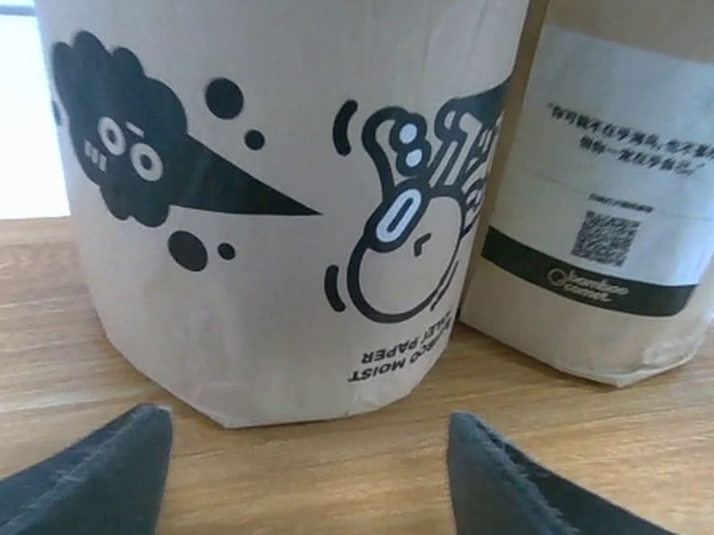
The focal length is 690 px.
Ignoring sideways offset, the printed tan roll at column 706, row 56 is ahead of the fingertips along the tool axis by 66 mm.
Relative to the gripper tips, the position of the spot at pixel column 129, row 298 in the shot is higher.
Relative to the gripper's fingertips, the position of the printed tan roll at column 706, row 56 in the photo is higher.
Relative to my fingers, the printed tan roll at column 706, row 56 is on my right.
